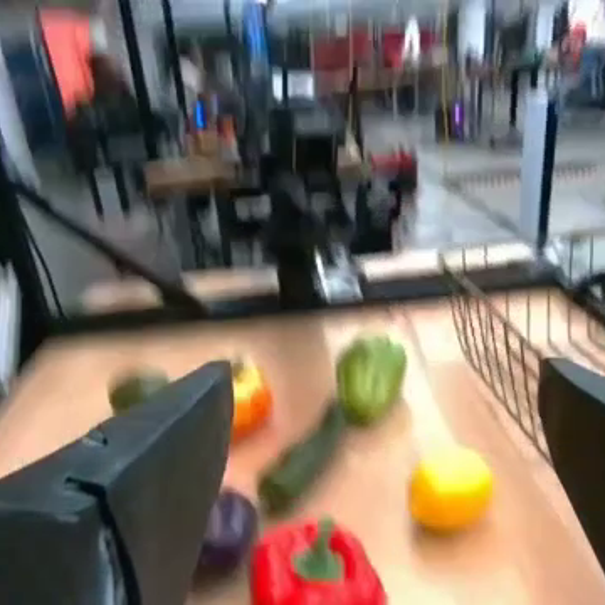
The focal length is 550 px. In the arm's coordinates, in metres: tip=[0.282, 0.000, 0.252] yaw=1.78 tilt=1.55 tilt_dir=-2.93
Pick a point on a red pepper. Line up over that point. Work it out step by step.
Red pepper: pixel (310, 568)
Where the gripper would land: below the picture
Offset right in the picture ≈ -0.034 m
Offset up in the picture ≈ 0.125 m
Picture right, in the arm's axes = (cos(yaw), sin(yaw)) = (cos(1.78), sin(1.78)) = (-0.208, 0.978)
Picture up, in the arm's axes = (-sin(yaw), cos(yaw)) = (-0.978, -0.208)
Move = offset right × picture right + offset up × picture up = -0.034 × (-0.208, 0.978) + 0.125 × (-0.978, -0.208) = (-0.115, -0.059) m
Goal = tip + move = (0.282, 0.000) + (-0.115, -0.059) = (0.167, -0.059) m
Distance to move = √((-0.115)² + (-0.059)²) = 0.129 m
Lined up before the move (within 0.02 m)? 0.129 ≥ 0.02, so no
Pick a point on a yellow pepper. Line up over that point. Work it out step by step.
Yellow pepper: pixel (452, 473)
Where the gripper would land: below the picture
Offset right in the picture ≈ 0.065 m
Offset up in the picture ≈ 0.228 m
Picture right, in the arm's axes = (cos(yaw), sin(yaw)) = (cos(1.78), sin(1.78)) = (-0.208, 0.978)
Picture up, in the arm's axes = (-sin(yaw), cos(yaw)) = (-0.978, -0.208)
Move = offset right × picture right + offset up × picture up = 0.065 × (-0.208, 0.978) + 0.228 × (-0.978, -0.208) = (-0.237, 0.016) m
Goal = tip + move = (0.282, 0.000) + (-0.237, 0.016) = (0.045, 0.016) m
Distance to move = √((-0.237)² + 0.016²) = 0.238 m
Lined up before the move (within 0.02 m)? 0.238 ≥ 0.02, so no
